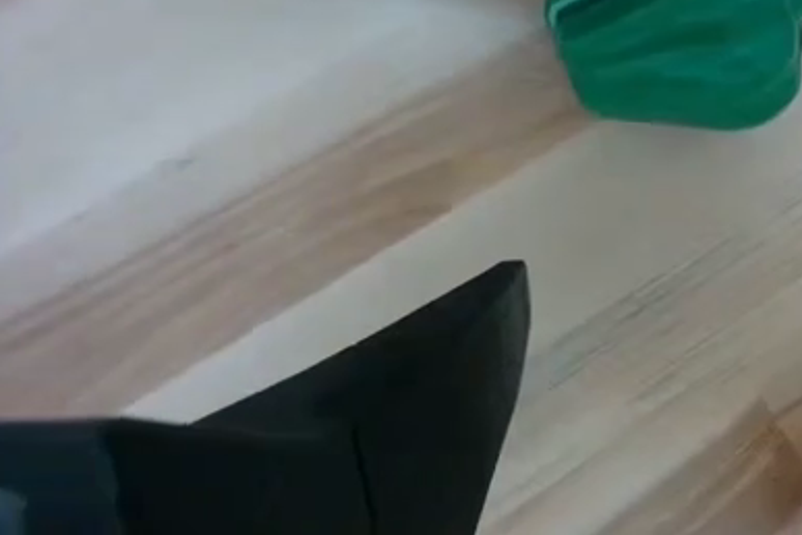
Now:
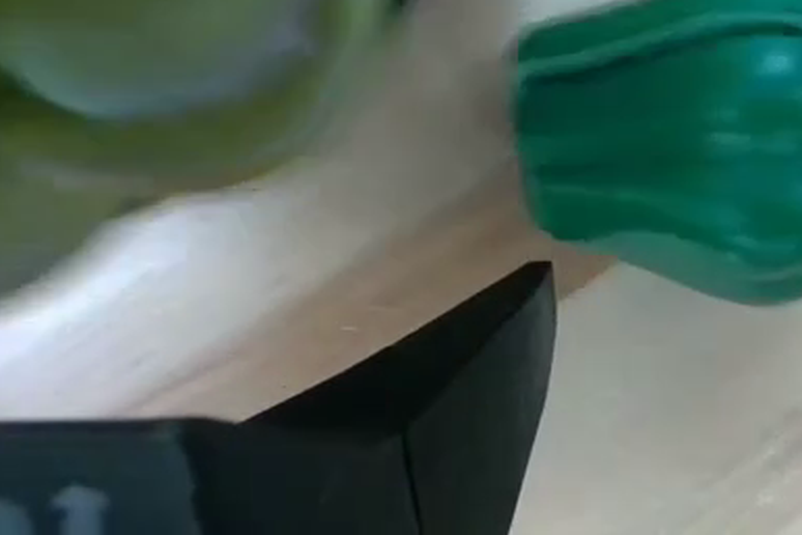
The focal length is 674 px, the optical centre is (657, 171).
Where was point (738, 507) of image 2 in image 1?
[799, 232]
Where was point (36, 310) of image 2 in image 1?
[337, 38]
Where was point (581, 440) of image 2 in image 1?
[692, 170]
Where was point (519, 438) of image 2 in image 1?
on the gripper
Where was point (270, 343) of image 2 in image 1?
[487, 77]
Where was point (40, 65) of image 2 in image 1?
out of view
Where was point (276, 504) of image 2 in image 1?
on the gripper
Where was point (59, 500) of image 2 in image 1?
on the gripper
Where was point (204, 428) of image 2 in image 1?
on the gripper
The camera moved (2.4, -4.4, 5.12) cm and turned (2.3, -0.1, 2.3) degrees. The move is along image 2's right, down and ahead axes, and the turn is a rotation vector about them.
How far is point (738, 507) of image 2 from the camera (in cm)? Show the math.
Match in image 1: (799, 232)
Lens distortion: small
Without the rotation = (799, 232) rotated by (-2.3, 0.1, -2.3) degrees = (804, 254)
Disparity in y = 254 − 507 = -253 px
Pixels from centre = 254 − 171 = 83 px
Depth = (focal length × move down − pixels from centre × move ahead) / disparity = (674 × (-4.4) − 83 × 5.12) / (-253) = (-2965.6 − 424.96) / (-253) = -3390.56 / (-253) = 13.4 cm
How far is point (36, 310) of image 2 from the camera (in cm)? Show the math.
Match in image 1: (337, 38)
Lens distortion: too large to triangulate
Depth ≈ 10.7 cm
